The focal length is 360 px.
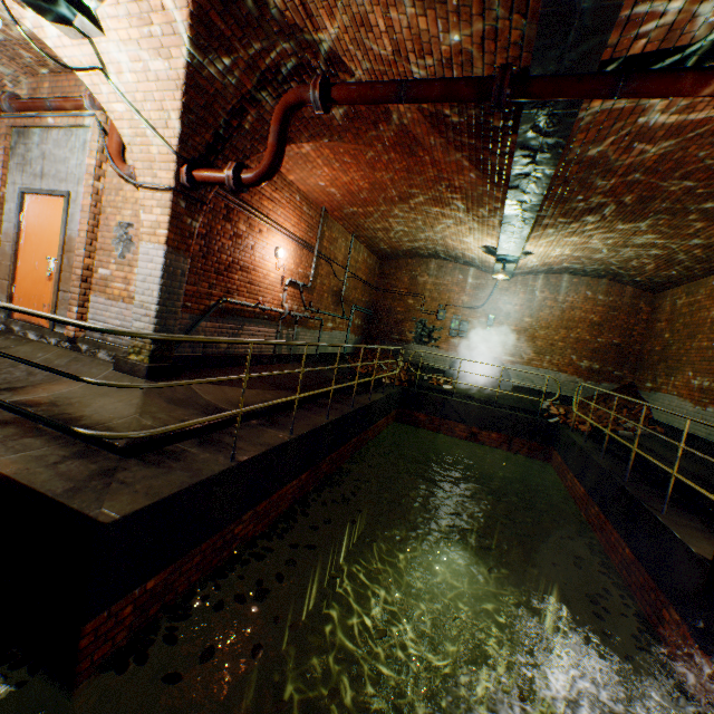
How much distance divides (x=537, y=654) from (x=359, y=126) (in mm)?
10642

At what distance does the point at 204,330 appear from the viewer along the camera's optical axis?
613cm

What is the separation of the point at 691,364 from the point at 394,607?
30.8 feet

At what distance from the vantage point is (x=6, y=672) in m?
2.80

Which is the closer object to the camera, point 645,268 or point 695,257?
point 695,257

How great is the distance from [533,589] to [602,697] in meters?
4.73

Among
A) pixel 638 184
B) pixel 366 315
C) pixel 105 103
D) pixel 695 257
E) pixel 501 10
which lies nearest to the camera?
pixel 501 10

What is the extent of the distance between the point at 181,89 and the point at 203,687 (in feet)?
22.7

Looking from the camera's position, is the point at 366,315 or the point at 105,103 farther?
the point at 366,315

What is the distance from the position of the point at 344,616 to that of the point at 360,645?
0.65 metres

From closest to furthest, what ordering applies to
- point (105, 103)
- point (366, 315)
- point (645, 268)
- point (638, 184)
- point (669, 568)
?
1. point (669, 568)
2. point (105, 103)
3. point (638, 184)
4. point (645, 268)
5. point (366, 315)

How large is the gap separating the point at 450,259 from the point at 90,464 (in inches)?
487

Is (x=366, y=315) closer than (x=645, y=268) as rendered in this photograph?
No

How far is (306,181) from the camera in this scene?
25.1ft

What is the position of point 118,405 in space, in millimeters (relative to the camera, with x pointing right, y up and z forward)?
(-2901, -591, 4348)

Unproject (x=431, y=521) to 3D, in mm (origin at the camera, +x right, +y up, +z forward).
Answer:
(2421, -5369, 11648)

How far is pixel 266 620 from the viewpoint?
17.9 ft

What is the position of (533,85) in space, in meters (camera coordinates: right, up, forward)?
(1.68, 2.58, 3.38)

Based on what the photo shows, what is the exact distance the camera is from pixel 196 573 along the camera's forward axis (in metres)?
3.61

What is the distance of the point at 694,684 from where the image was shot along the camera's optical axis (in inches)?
136

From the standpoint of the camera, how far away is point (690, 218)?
6.59 meters

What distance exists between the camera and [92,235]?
5.46 m

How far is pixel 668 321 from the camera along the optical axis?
33.3 feet
